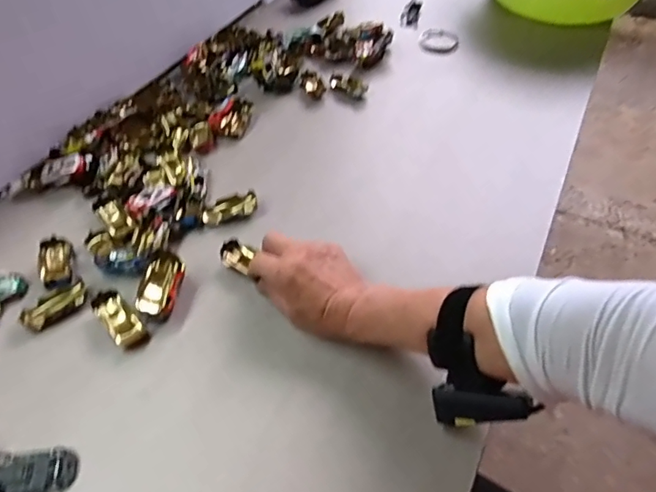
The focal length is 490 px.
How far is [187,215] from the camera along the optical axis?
0.55 metres

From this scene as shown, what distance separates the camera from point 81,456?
0.39m

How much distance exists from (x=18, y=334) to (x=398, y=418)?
35.7cm

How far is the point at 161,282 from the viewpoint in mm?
467

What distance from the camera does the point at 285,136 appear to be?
2.143ft

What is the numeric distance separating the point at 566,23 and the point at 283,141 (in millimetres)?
520

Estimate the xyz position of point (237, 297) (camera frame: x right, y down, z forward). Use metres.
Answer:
(-0.088, 0.051, 0.477)

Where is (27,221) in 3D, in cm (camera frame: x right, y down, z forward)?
(-34.9, -2.9, 56.6)

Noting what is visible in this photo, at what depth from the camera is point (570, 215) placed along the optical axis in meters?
1.53

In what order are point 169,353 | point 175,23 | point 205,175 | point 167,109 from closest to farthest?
point 169,353
point 205,175
point 167,109
point 175,23

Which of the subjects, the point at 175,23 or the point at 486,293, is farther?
the point at 175,23

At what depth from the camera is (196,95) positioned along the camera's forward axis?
69.9 centimetres

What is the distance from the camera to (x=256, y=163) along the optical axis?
616 millimetres

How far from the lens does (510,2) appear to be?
0.82 metres

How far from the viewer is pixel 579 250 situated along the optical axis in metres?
1.44

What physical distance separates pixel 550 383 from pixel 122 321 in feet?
1.22

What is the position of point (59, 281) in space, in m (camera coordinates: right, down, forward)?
(-0.268, 0.035, 0.487)

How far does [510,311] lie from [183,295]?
0.31 metres

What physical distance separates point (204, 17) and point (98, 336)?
1028 millimetres

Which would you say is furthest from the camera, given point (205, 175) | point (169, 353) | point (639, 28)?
point (639, 28)

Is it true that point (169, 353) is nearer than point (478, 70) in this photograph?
Yes

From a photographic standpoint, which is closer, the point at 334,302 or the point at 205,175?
the point at 334,302

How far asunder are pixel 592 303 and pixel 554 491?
928 mm
